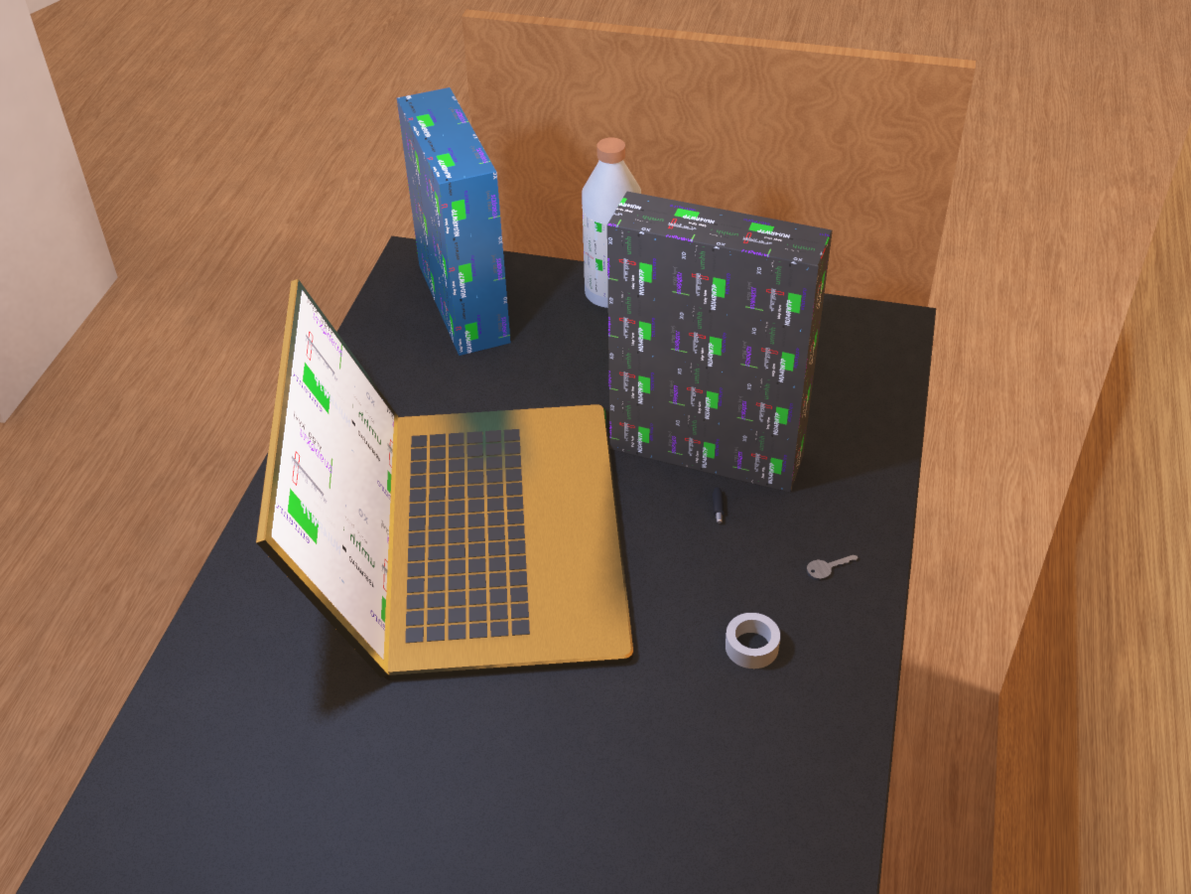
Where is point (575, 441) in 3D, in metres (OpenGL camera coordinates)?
(-0.021, 0.006, -1.388)

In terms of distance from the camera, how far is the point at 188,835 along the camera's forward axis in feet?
3.593

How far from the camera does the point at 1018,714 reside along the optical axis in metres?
1.817

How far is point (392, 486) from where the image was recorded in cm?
134.1

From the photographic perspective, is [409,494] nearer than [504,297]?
Yes

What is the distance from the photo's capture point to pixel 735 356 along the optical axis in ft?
4.104

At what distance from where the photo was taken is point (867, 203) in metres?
1.885

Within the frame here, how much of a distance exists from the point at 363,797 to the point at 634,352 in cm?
47.4

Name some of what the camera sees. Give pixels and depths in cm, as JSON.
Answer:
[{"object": "key", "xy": [826, 568], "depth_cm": 127.5}]

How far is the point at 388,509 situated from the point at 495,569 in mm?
127

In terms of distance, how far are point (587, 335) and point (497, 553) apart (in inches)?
13.42

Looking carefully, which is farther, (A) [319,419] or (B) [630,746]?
(A) [319,419]

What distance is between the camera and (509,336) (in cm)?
150.9

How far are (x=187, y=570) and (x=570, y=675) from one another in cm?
121.4

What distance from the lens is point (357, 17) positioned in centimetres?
354.2

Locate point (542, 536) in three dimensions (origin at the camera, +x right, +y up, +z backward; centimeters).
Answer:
(-5.1, -8.6, -129.8)

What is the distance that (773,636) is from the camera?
1.202 meters

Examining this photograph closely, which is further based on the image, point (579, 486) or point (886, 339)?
point (886, 339)
